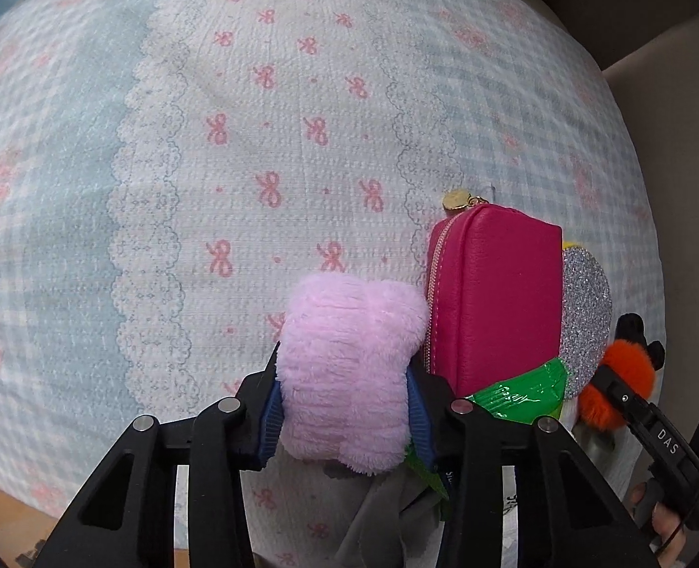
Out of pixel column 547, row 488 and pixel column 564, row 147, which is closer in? Pixel column 547, row 488
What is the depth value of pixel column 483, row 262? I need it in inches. Roughly 4.4 in
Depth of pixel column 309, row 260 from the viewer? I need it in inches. Roughly 5.1 in
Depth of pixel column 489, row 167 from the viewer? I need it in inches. Roughly 6.1 in
